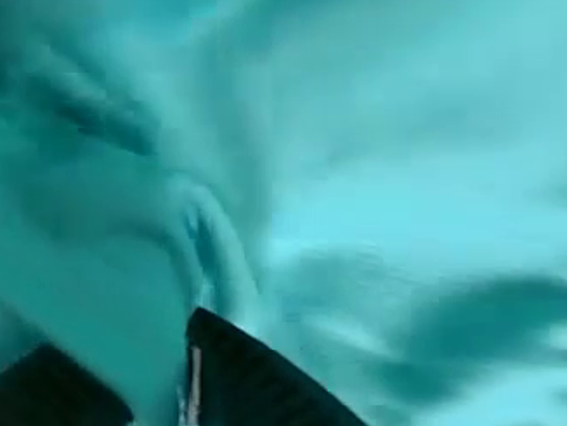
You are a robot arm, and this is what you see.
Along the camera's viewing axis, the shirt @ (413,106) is 14 cm out.
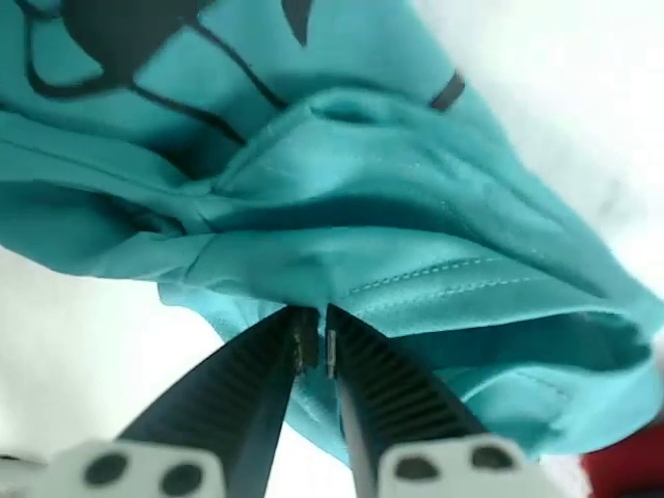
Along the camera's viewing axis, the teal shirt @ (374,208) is 13 cm out.
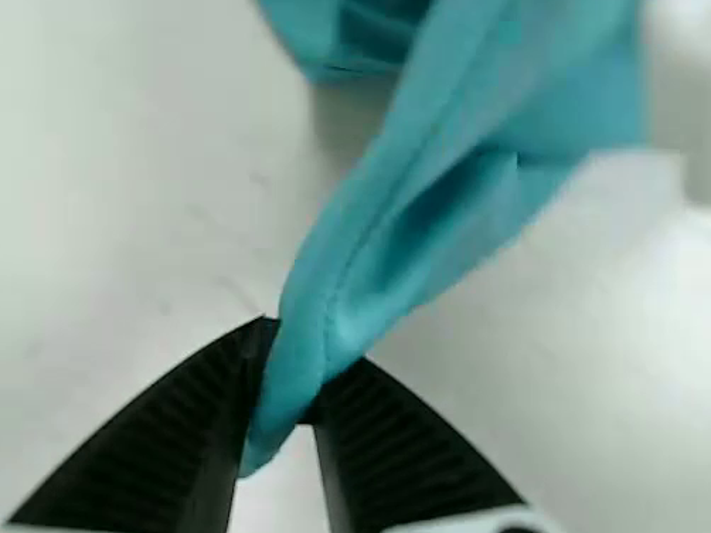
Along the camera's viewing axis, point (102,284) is 29 cm out.
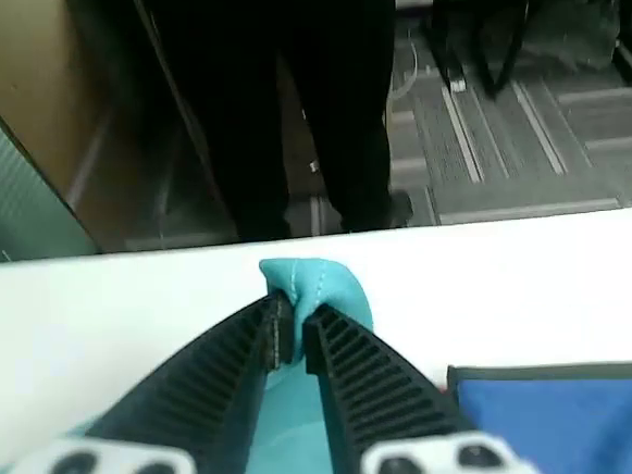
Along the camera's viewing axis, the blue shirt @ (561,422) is 29 cm out.
